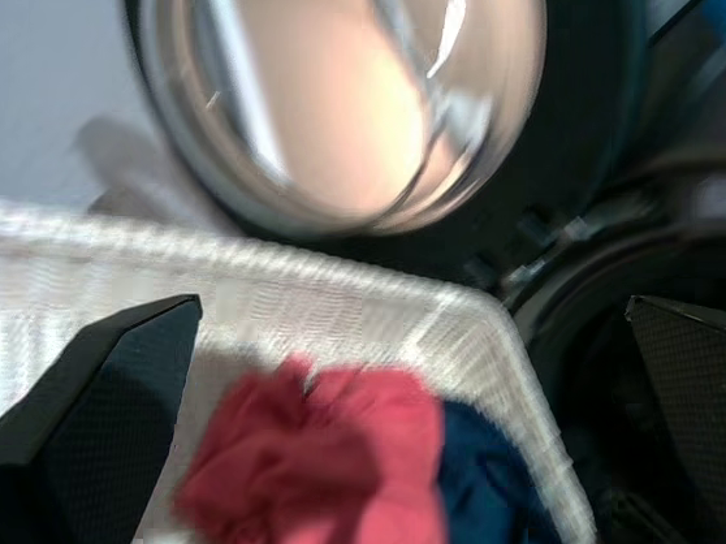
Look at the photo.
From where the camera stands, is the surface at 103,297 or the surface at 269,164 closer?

surface at 103,297

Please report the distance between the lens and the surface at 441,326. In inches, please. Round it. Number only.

17

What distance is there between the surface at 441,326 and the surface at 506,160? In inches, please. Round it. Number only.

6

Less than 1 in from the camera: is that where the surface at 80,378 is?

No

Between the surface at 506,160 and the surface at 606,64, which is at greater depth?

surface at 506,160

